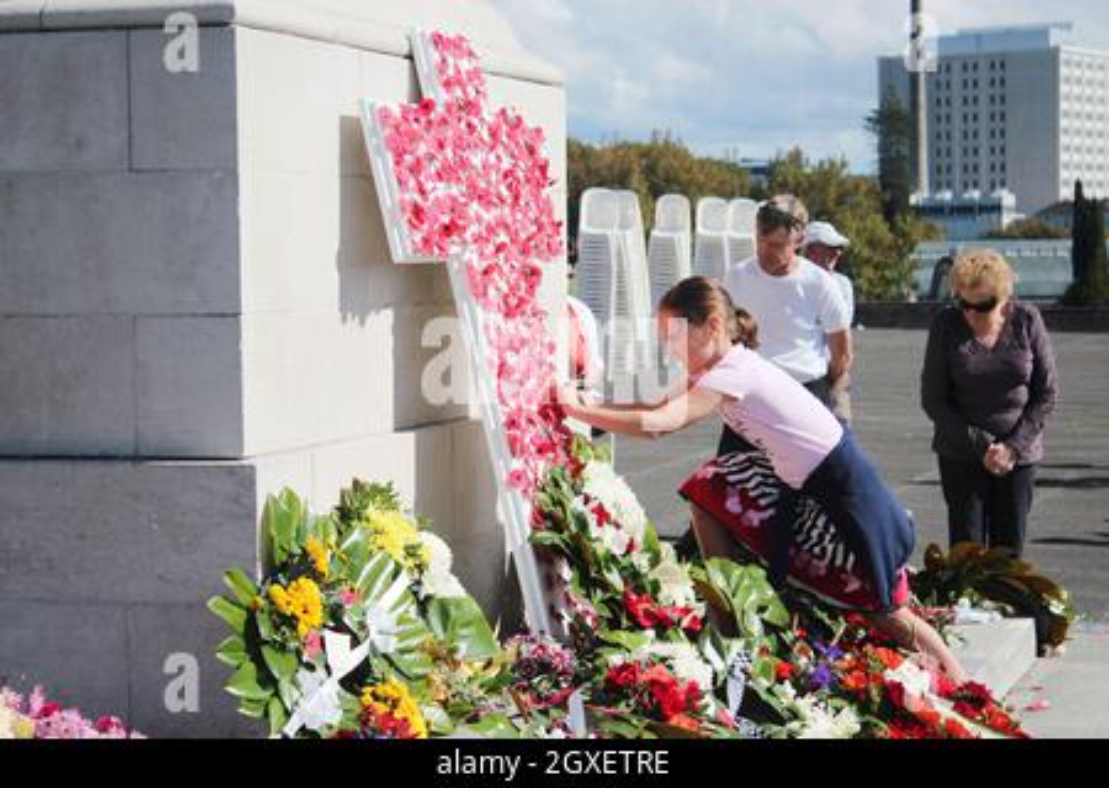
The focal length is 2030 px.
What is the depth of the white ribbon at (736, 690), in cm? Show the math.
Opposite edges: (738, 658), (733, 715)
True size ≈ 17.3 cm
Size in the image = sqrt((738 - 733)^2 + (715 - 658)^2) = 57 px
Depth = focal length * true size / size in the image = 2030 * 17.3 / 57 = 616.1 cm
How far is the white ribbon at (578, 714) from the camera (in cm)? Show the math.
Opposite edges: (573, 691), (582, 738)
True size ≈ 13.3 cm
Size in the image = sqrt((582 - 573)^2 + (738 - 691)^2) = 48 px
Depth = focal length * true size / size in the image = 2030 * 13.3 / 48 = 562.5 cm
